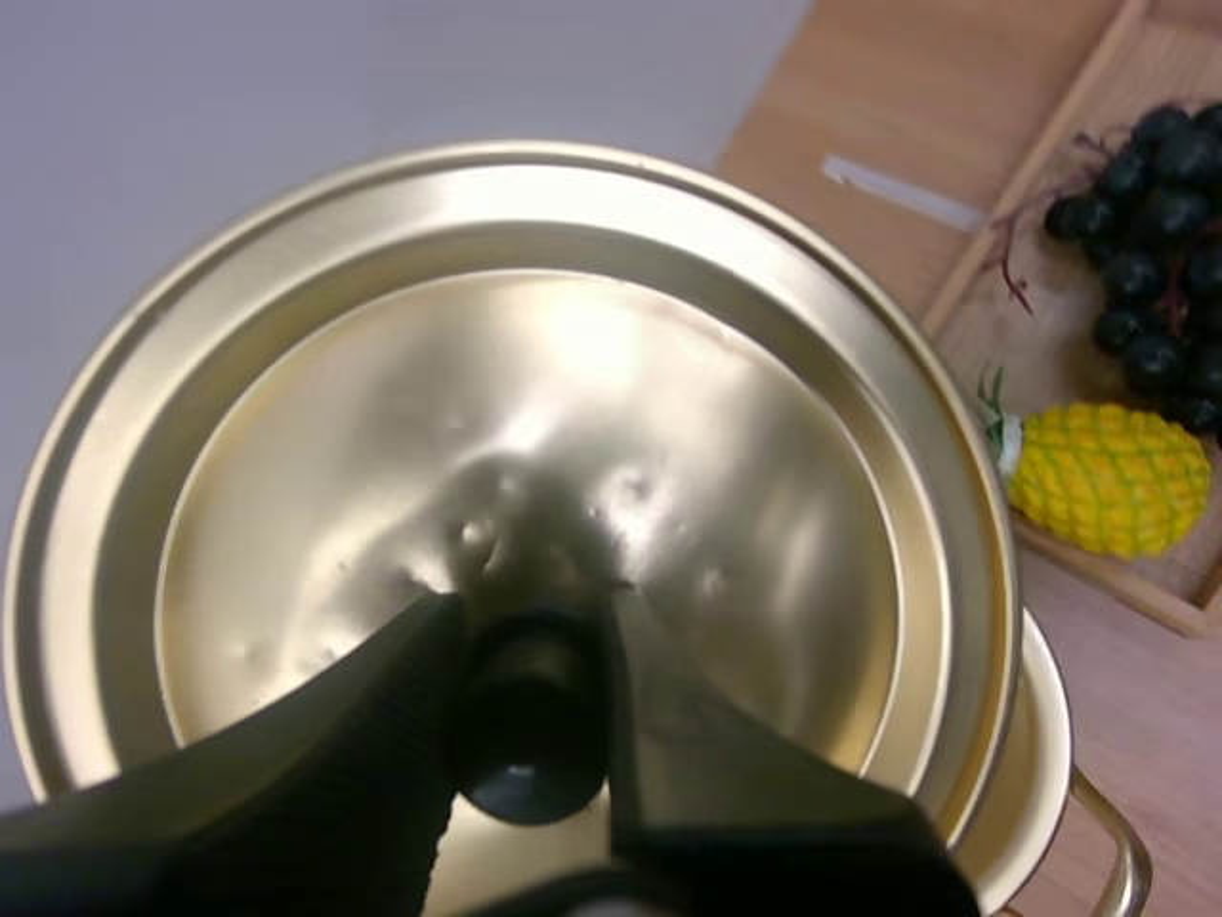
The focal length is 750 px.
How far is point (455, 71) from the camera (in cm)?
47.8
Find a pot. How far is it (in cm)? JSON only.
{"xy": [506, 373], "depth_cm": 14.6}
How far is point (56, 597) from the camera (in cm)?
14.0
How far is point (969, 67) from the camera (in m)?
0.383
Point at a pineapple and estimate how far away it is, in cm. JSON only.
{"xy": [1104, 476], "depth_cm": 27.0}
